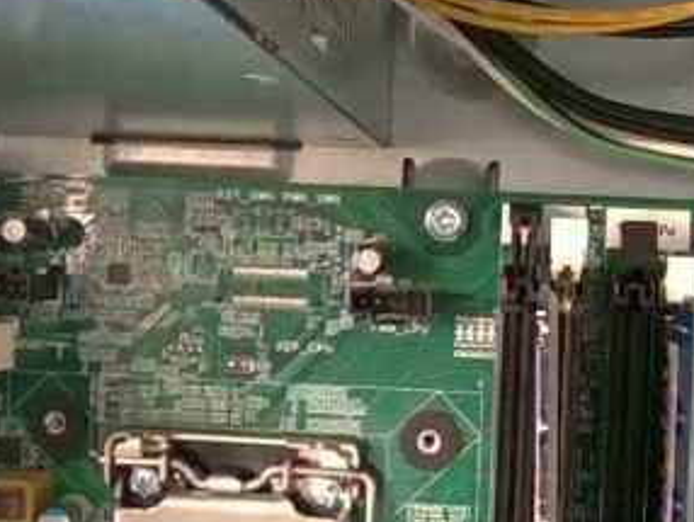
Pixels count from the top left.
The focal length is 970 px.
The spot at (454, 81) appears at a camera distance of 20cm.
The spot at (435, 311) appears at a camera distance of 19cm.
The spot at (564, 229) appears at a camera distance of 17cm.
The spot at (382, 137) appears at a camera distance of 19cm.
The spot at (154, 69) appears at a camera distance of 13cm.
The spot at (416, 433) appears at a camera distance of 19cm.
